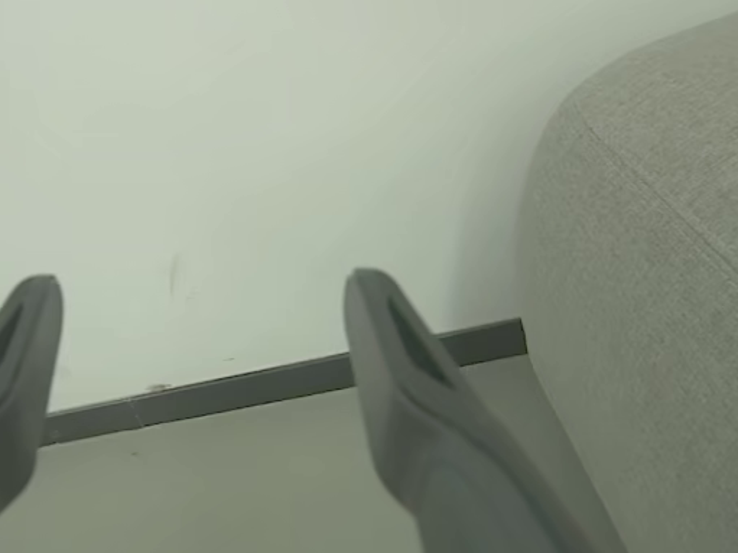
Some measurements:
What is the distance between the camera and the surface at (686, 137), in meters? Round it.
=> 0.38 m.
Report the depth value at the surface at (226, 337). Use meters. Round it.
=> 0.68 m.
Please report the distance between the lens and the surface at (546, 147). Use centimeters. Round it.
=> 48 cm.
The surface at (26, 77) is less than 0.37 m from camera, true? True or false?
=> False.
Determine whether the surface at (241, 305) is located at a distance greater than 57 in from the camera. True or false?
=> False.
